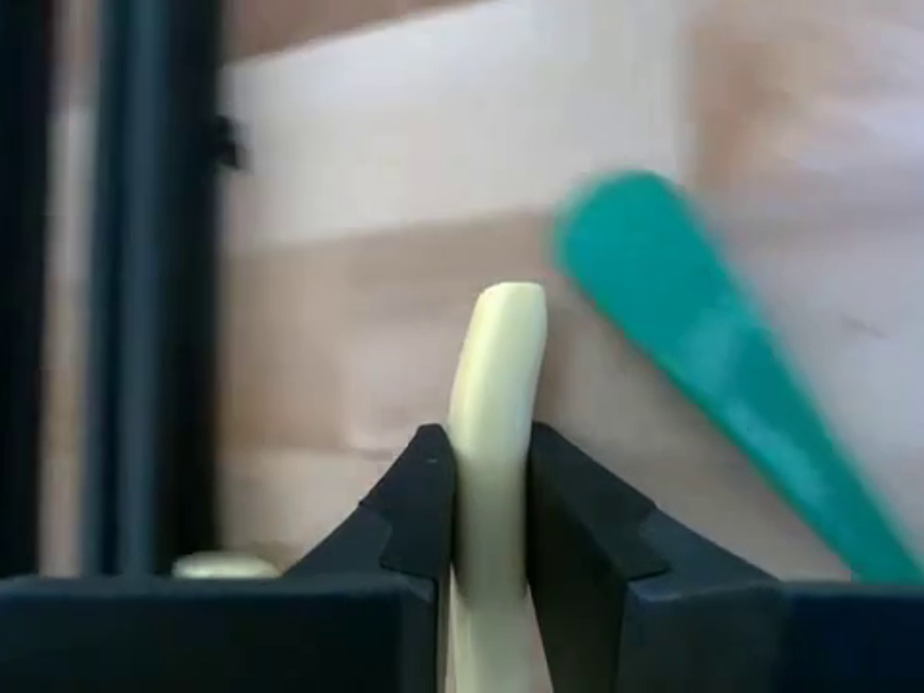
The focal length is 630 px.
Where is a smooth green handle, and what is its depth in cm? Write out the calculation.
Location: (636, 256)
Edge pixels: (588, 195), (904, 543)
Apparent size = √((904 − 588)² + (543 − 195)²) = 470 px
Real size ≈ 7.0 cm
Distance = focal length × real size / apparent size = 630 × 7.0 / 470 = 9.4 cm
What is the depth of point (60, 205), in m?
0.157
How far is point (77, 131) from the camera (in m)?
0.156
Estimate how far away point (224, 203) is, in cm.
13.7
